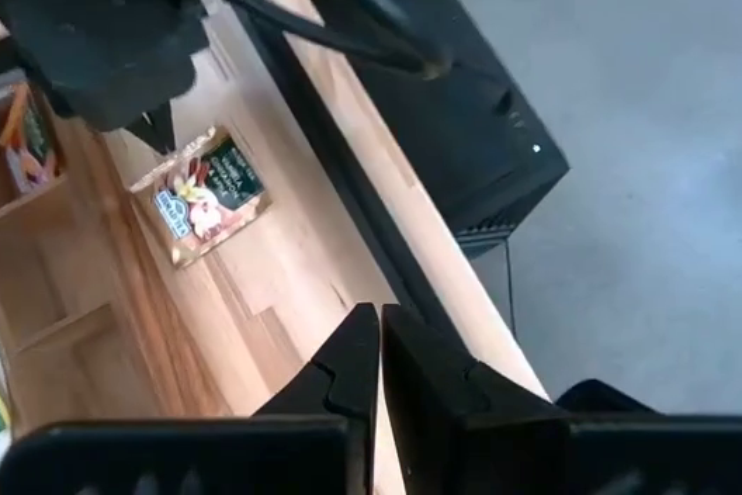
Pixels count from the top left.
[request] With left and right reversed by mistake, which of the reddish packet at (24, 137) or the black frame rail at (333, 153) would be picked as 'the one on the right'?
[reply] the reddish packet
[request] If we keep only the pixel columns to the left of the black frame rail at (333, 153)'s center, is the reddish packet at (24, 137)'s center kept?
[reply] yes
